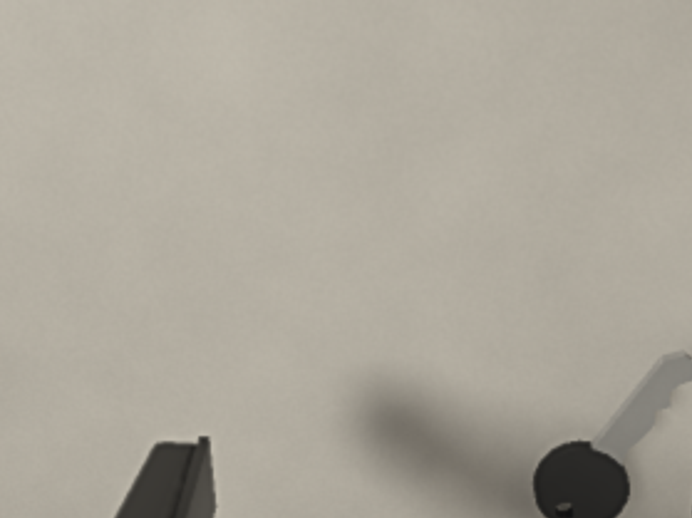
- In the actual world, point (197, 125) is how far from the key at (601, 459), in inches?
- About 4 inches
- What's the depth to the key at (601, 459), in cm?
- About 18 centimeters
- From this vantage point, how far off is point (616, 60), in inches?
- About 6 inches
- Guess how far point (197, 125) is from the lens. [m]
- About 0.17 meters
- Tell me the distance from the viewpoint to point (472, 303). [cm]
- About 18 centimeters
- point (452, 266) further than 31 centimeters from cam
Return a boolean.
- False
